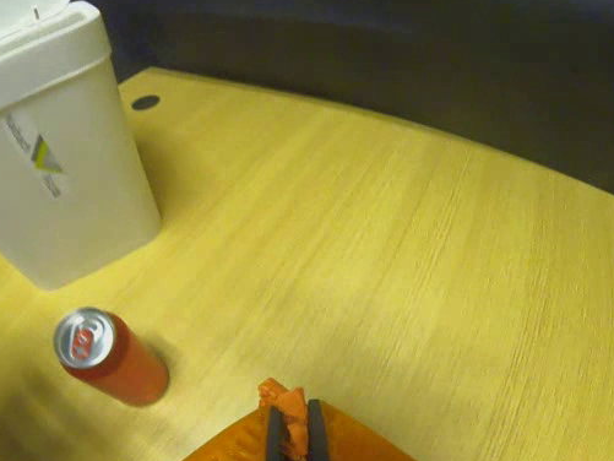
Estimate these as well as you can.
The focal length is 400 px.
estimated depth of the spot at (563, 270): 39.6 cm.
the spot at (364, 151) depth estimate: 54.1 cm.
the spot at (407, 38) vs the spot at (93, 92) farther: The spot at (407, 38).
camera range to the spot at (373, 234): 43.8 cm.
the spot at (87, 60) distance from viewpoint: 24.4 cm.
